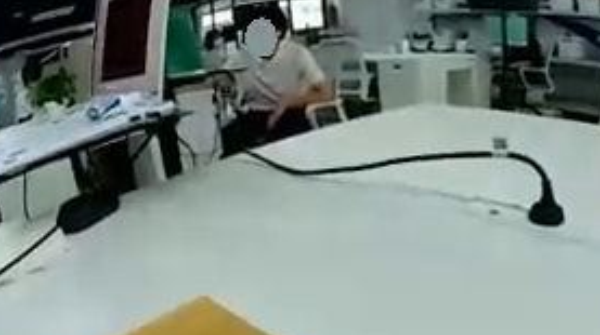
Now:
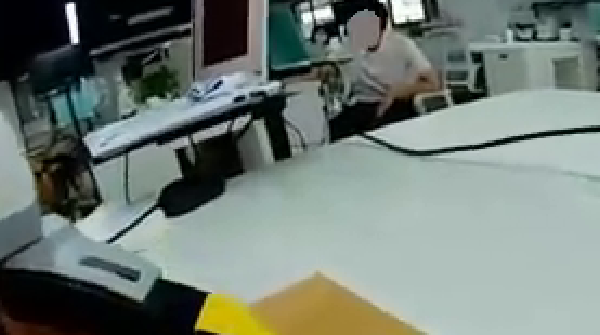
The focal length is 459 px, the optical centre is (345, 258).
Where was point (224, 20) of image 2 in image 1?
[124, 38]
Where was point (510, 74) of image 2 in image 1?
[402, 85]
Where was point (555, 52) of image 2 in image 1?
[450, 64]
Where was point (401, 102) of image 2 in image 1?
[293, 111]
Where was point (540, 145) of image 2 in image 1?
[414, 169]
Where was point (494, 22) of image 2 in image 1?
[392, 32]
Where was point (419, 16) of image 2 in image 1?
[318, 22]
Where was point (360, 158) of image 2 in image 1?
[246, 177]
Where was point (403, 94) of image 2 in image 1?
[296, 103]
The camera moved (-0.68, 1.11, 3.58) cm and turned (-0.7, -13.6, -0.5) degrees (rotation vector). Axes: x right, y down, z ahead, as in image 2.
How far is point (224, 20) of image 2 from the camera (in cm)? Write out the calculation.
Match in image 1: (124, 38)
Lens distortion: too large to triangulate
Depth: about 64.3 cm
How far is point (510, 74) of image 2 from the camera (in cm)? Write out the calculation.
Match in image 1: (402, 85)
Lens distortion: too large to triangulate
Depth: about 300.7 cm
